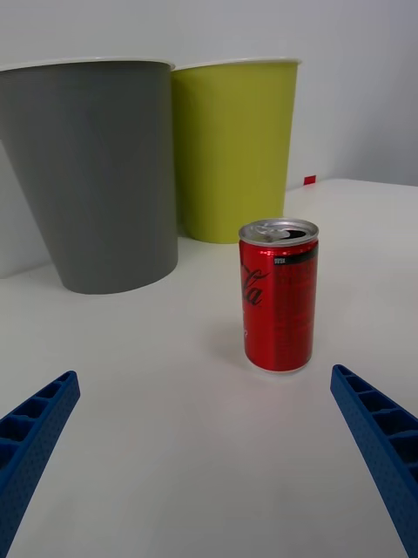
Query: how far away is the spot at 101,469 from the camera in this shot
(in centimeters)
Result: Approx. 19.5 cm.
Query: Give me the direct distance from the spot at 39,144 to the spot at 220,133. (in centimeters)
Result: Approx. 21.5 cm.
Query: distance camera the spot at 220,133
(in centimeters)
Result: Approx. 42.9 cm.
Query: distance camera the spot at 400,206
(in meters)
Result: Approx. 0.602 m.
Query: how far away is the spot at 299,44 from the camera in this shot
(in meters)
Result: Approx. 0.645 m.
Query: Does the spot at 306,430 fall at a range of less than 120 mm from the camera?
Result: No.
